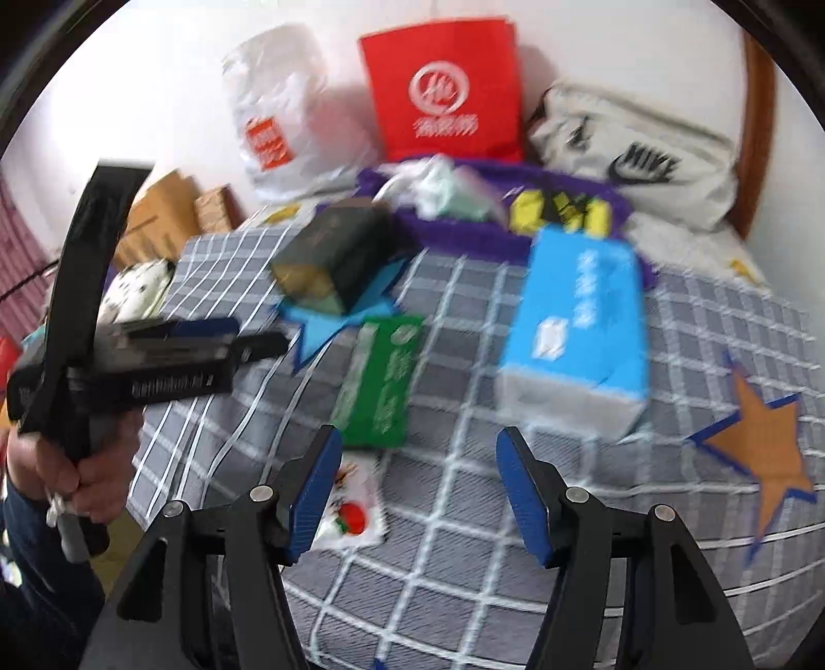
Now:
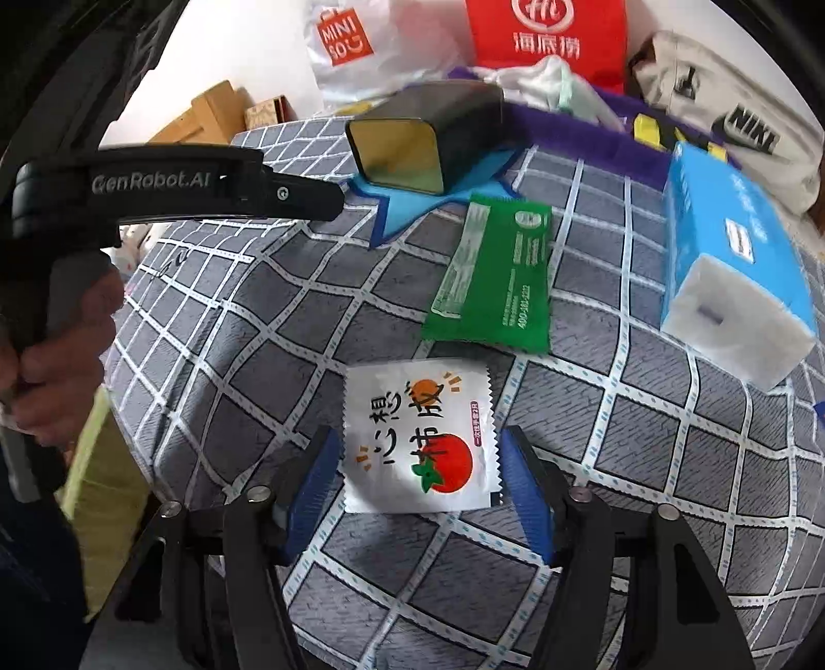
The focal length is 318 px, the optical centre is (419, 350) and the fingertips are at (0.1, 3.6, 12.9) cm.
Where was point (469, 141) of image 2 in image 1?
[364, 265]
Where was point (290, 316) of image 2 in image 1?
[244, 429]
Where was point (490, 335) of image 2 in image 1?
[365, 438]
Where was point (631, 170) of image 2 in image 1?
[507, 257]
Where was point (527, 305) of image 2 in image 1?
[391, 413]
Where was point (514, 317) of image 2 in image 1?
[380, 424]
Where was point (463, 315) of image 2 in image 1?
[349, 425]
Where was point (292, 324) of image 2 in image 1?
[246, 435]
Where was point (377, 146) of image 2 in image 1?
[292, 282]
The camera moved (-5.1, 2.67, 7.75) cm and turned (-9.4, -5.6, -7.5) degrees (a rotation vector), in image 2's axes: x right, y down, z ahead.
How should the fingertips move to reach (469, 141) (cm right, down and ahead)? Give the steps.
Same point in image 1: (364, 265)
Lens distortion: too large to triangulate
Depth ≈ 19.8 cm
Right of the camera ≈ 3.8 cm
Down from the camera ≈ -15.6 cm
Offset = (right, down, depth) - fingertips = (3.8, -15.6, 19.8) - (0.1, 3.6, 12.9) = (3.7, -19.2, 6.9) cm
Is that point where the fingertips would close? no
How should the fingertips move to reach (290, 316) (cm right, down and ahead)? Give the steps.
Same point in image 1: (244, 429)
Lens distortion: too large to triangulate
Depth ≈ 16.7 cm
Right of the camera ≈ -7.2 cm
Down from the camera ≈ -1.9 cm
Offset = (right, down, depth) - fingertips = (-7.2, -1.9, 16.7) - (0.1, 3.6, 12.9) = (-7.3, -5.5, 3.8) cm
Is that point where the fingertips would close? no
